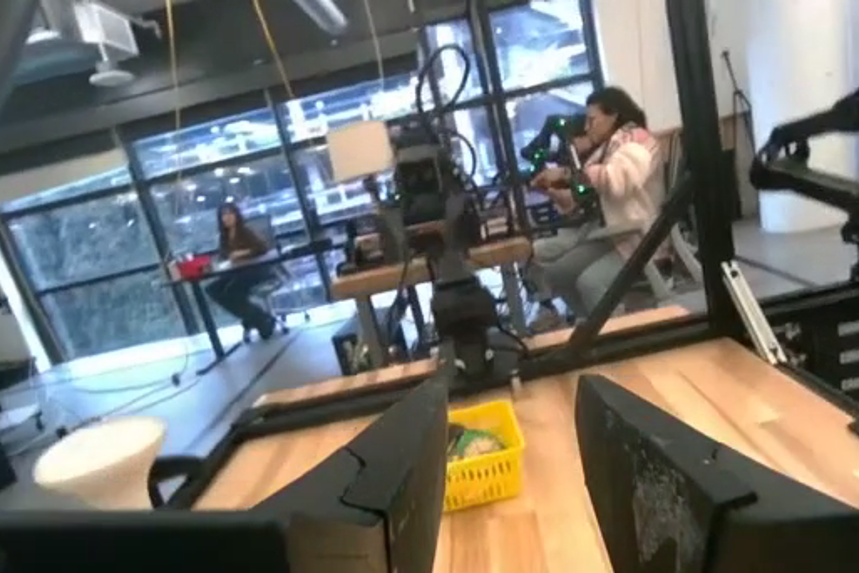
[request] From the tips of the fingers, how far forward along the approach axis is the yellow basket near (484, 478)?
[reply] Approximately 0.327 m
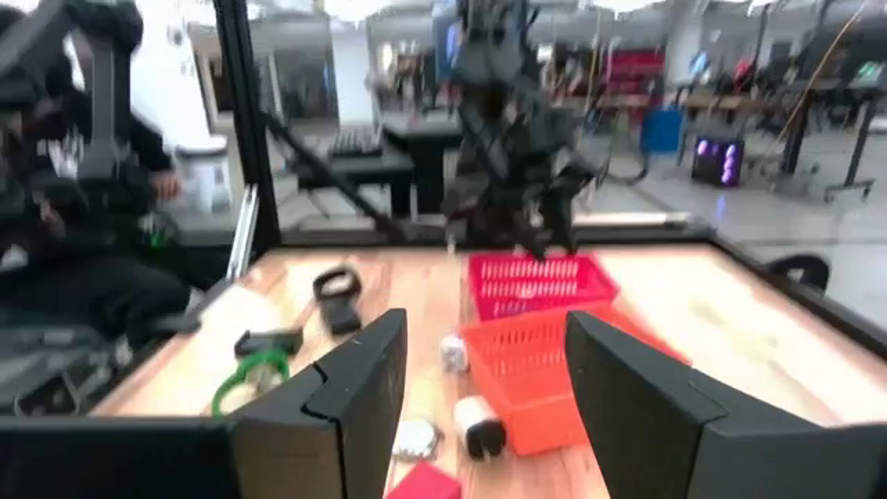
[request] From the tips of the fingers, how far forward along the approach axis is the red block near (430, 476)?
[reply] Approximately 0.132 m
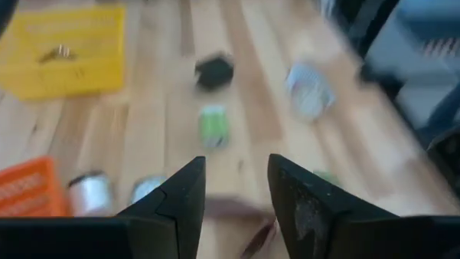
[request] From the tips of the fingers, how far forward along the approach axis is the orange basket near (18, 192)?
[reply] Approximately 0.073 m
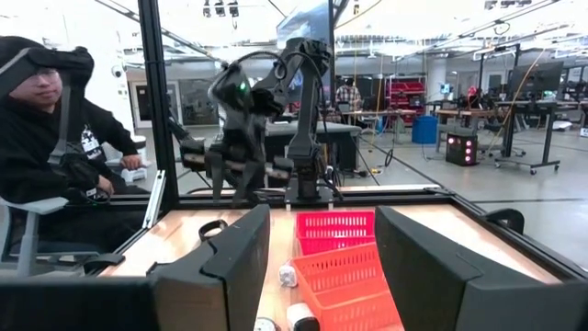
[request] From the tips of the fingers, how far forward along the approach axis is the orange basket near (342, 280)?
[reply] Approximately 0.265 m
